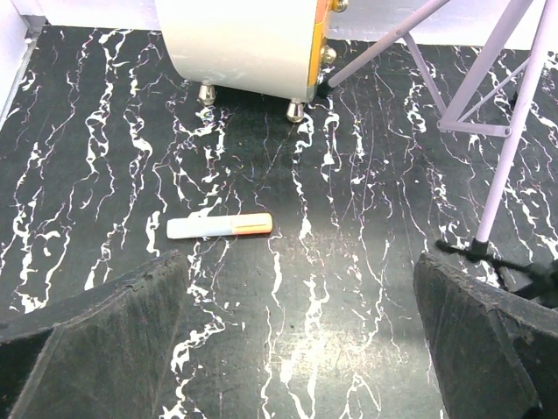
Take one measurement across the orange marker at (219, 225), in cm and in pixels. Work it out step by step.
Real span ~ 11.9 cm
Endpoints: (166, 229), (272, 222)
Span in the image = sqrt((272 - 166)**2 + (229 - 222)**2) = 106 px
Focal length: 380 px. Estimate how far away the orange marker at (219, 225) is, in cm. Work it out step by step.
Distance from the camera = focal length * real span / span in the image = 380 * 11.9 / 106 = 42.7 cm
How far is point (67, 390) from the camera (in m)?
0.075
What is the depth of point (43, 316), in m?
0.084
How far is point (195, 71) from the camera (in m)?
0.453
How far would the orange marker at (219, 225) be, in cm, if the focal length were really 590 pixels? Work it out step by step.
Distance from the camera = focal length * real span / span in the image = 590 * 11.9 / 106 = 66.2 cm
